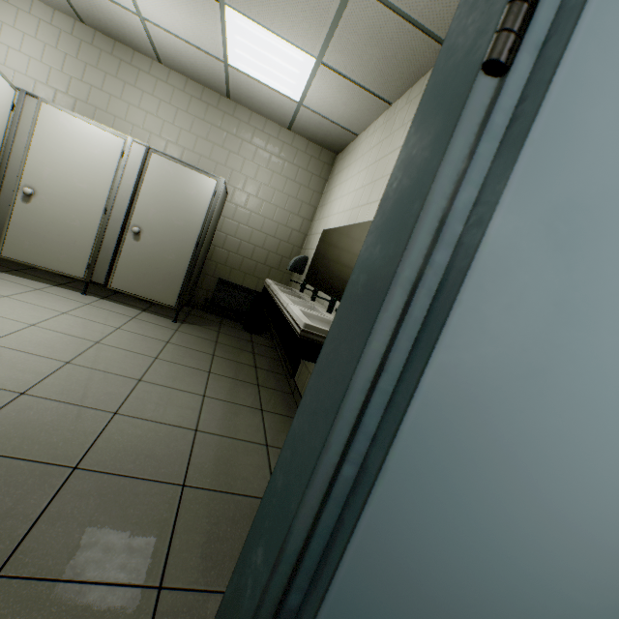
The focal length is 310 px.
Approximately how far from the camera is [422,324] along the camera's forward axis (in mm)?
517

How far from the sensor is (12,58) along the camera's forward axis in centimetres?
415

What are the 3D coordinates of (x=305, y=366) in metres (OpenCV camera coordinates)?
(-0.05, 0.59, 3.25)

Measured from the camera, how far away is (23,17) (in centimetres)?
409

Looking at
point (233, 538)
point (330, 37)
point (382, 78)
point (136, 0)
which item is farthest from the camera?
point (136, 0)

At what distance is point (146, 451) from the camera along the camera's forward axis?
1.73 metres

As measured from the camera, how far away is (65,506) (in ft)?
4.17

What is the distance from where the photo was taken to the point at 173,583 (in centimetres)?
115

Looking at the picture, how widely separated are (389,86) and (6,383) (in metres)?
3.96

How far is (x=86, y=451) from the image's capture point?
5.16ft

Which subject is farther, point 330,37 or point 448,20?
point 330,37

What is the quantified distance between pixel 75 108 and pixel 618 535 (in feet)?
20.9

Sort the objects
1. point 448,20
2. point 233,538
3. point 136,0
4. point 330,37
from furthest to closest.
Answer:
point 136,0, point 330,37, point 448,20, point 233,538

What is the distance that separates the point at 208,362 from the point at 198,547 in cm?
209

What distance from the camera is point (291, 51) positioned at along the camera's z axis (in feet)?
10.4

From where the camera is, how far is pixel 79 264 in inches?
147

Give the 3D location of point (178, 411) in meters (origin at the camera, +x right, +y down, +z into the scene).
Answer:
(-0.93, 0.73, 2.20)

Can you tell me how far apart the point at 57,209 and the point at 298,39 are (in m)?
3.17

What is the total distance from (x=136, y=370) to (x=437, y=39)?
3.56 metres

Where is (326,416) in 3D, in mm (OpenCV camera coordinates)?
(33, 207, 599)

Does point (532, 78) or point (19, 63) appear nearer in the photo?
point (532, 78)

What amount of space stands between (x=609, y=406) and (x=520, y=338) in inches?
8.8

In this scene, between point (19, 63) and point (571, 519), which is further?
point (19, 63)
